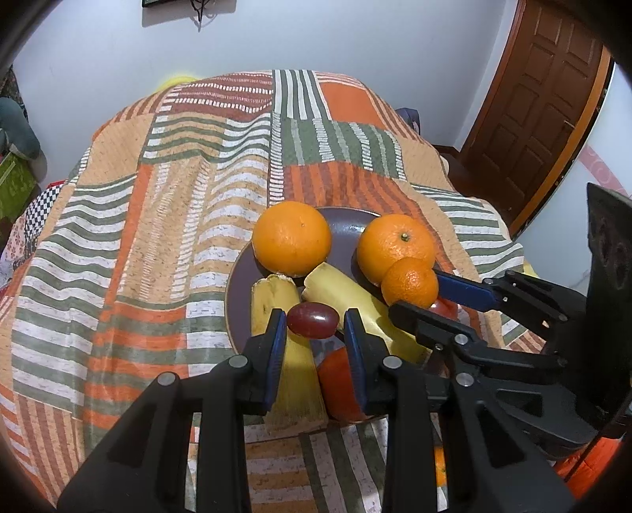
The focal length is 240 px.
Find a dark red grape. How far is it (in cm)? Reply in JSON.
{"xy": [308, 319], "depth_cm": 12.1}
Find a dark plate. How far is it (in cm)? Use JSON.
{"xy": [347, 223], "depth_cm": 23.7}
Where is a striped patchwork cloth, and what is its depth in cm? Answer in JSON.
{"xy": [117, 298], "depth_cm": 15.4}
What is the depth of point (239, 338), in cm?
16.0
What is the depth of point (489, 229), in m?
0.30
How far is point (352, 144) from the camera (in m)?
0.33
